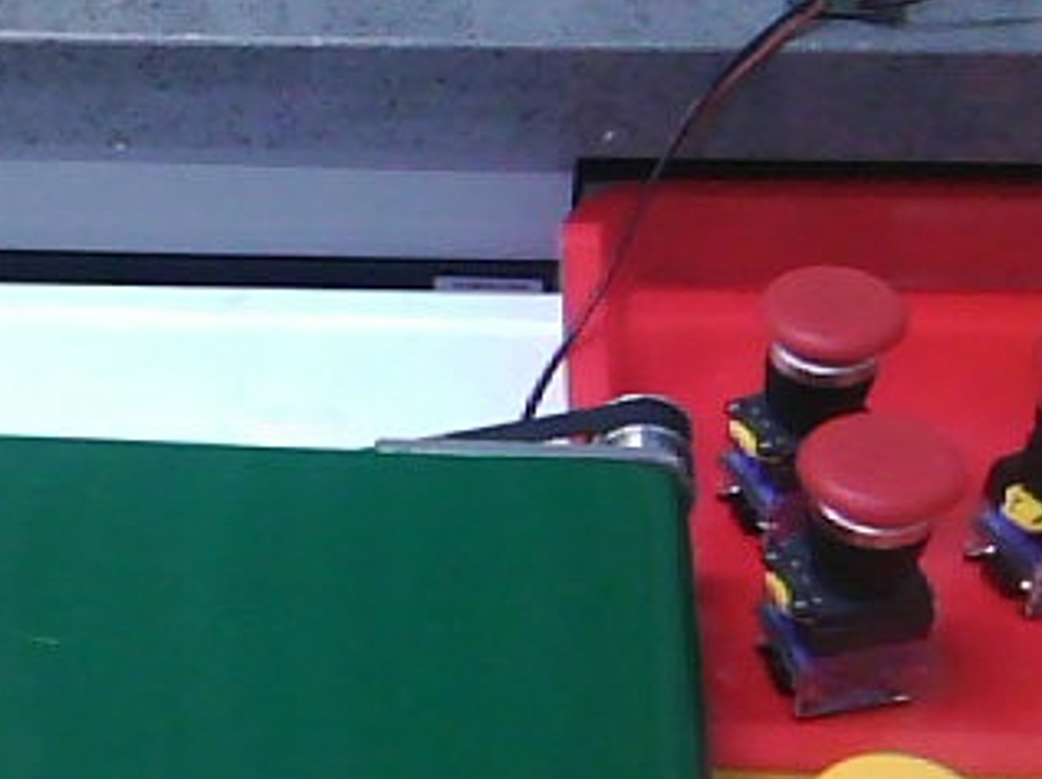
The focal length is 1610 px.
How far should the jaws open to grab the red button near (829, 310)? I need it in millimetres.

34 millimetres.

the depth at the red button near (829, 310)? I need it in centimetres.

42.3 centimetres.

